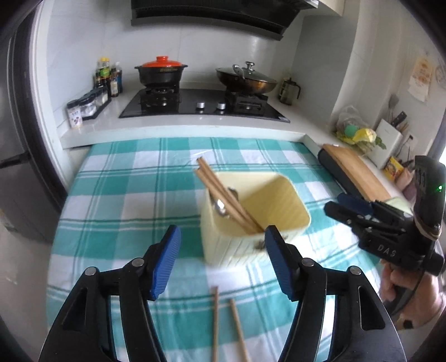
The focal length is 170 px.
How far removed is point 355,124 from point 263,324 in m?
0.932

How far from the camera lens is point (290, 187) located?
0.998ft

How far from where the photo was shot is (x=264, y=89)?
2.342 ft

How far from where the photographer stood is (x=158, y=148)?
0.520m

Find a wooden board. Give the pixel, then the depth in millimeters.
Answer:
(354,173), 480 millimeters

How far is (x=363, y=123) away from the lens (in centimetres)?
62.3

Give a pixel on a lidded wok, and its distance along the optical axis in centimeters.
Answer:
(246,79), 63.3 centimeters

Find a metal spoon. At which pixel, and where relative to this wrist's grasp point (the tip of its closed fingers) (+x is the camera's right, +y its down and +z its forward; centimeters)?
[219,207], offset (-0.2, 0.4, 15.0)

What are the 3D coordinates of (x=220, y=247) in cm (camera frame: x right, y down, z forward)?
(-0.1, 9.0, 23.1)

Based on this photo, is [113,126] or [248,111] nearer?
[113,126]

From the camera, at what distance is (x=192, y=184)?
0.436 meters

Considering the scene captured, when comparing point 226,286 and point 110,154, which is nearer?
point 226,286

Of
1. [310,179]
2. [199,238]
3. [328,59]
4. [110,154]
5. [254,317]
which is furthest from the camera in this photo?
[328,59]

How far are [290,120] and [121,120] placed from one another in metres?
0.760

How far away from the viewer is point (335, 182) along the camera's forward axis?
54.5 centimetres

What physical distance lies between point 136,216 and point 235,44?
1.075m

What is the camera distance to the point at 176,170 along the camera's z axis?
467mm

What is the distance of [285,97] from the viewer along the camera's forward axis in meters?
1.002

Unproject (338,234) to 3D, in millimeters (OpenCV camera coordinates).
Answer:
(321, 139, 378)

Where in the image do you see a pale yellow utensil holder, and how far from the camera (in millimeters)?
(281, 206), 322 millimeters

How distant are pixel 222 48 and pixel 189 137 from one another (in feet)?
2.346

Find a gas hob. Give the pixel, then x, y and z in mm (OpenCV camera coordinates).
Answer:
[203, 105], at (-74, -319, 648)
